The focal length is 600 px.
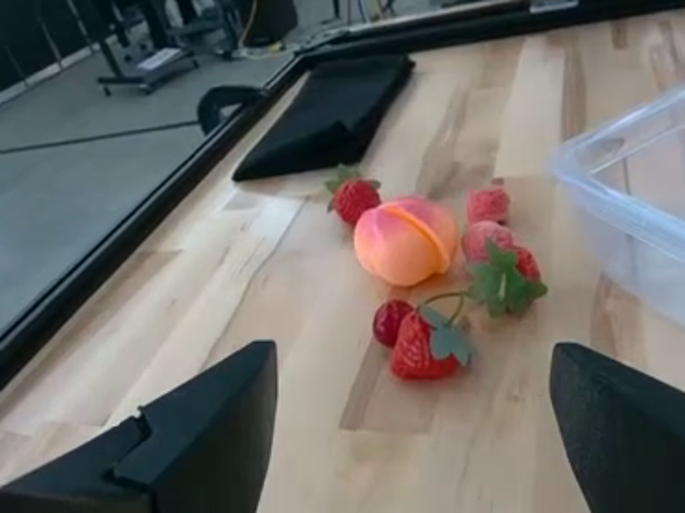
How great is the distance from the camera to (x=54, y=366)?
0.384m

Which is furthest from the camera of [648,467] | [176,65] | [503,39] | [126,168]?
[176,65]

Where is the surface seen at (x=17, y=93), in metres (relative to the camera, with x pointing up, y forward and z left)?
(1.318, 4.888, 2.618)

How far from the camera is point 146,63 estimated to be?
14.200ft

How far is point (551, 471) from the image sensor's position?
231 mm

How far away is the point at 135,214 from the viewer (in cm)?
51.0

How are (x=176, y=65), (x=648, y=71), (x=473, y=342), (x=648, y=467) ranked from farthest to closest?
(x=176, y=65) > (x=648, y=71) > (x=473, y=342) > (x=648, y=467)

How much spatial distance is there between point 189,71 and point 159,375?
416.0cm

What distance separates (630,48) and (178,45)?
4.547m

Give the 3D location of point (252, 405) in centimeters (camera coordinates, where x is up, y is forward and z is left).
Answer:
(-2.2, 8.8, 1.3)

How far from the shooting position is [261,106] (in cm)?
68.1

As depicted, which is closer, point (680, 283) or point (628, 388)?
point (628, 388)

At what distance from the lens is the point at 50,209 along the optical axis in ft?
9.470

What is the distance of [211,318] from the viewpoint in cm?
38.2

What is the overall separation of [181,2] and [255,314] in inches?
185.05

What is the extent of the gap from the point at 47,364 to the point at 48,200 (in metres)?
2.899

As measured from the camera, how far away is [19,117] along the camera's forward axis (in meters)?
4.370

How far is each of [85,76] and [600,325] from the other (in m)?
5.247

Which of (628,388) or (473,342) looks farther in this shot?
(473,342)

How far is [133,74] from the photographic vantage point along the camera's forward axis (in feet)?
13.754

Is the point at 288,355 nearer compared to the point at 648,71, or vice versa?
the point at 288,355

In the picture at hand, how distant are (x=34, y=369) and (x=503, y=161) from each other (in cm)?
35.5

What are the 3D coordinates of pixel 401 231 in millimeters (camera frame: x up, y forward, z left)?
(14, 334, -33)
